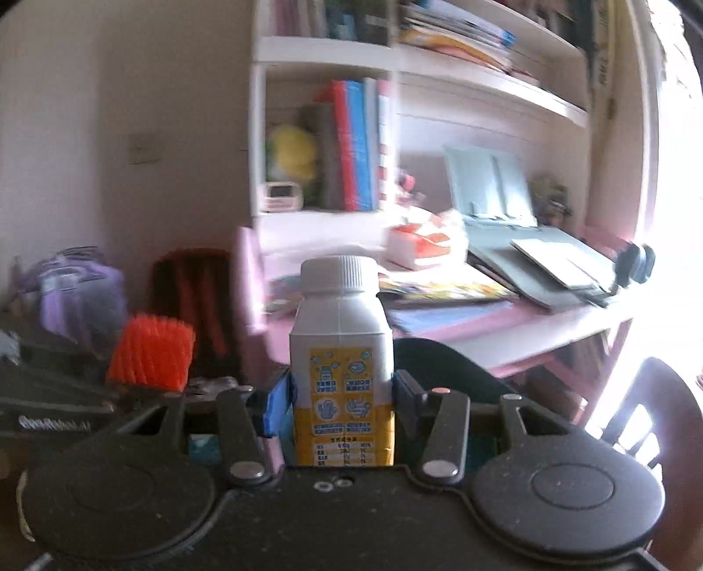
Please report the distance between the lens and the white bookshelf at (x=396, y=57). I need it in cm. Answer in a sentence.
From where the picture was taken, the white bookshelf at (x=396, y=57) is about 56.4 centimeters away.
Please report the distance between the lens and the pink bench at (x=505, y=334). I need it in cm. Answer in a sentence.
From where the picture was taken, the pink bench at (x=505, y=334) is about 44.4 centimeters away.
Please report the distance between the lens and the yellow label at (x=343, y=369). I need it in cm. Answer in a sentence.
From where the picture was taken, the yellow label at (x=343, y=369) is about 11.6 centimeters away.
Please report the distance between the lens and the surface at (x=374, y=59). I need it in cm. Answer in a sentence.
From where the picture was taken, the surface at (x=374, y=59) is about 55.3 centimeters away.
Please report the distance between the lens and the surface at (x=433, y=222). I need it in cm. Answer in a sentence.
From where the picture was taken, the surface at (x=433, y=222) is about 55.0 centimeters away.
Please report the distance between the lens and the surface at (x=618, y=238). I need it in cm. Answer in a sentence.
From where the picture was taken, the surface at (x=618, y=238) is about 80.5 centimeters away.
